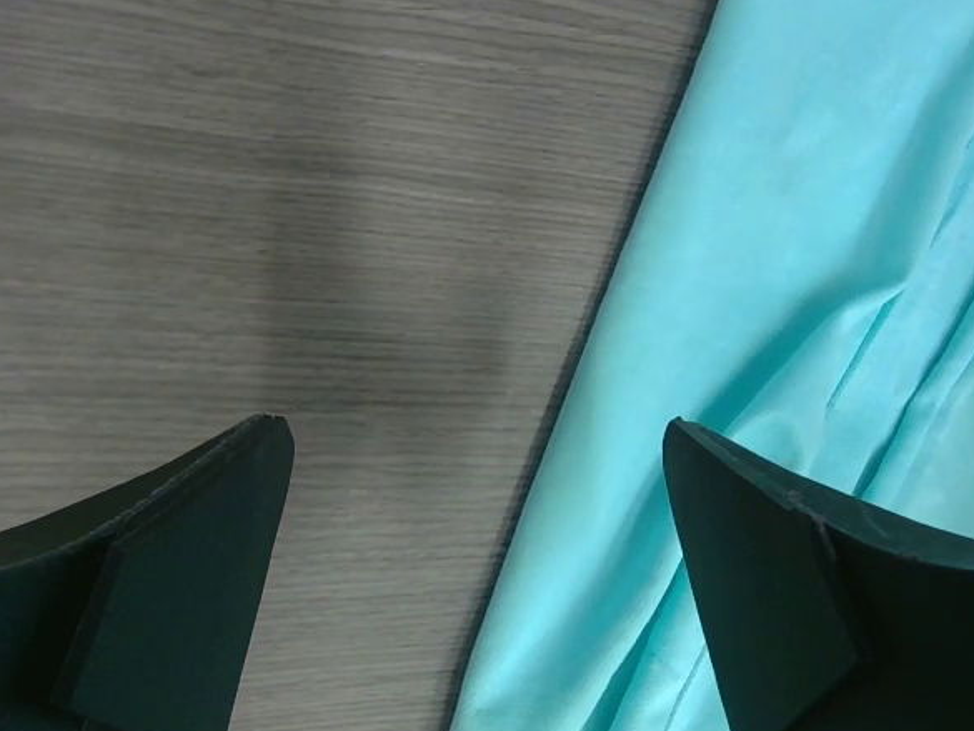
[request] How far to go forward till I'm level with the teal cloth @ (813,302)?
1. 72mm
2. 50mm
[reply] 1
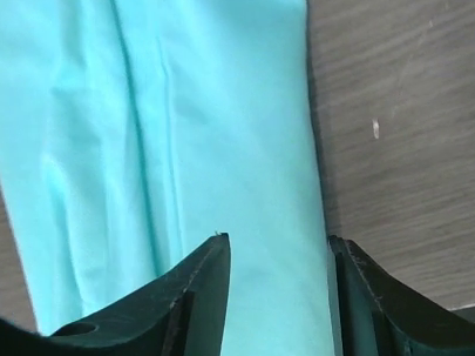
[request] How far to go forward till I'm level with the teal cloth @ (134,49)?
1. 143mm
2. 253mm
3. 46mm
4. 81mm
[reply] 1
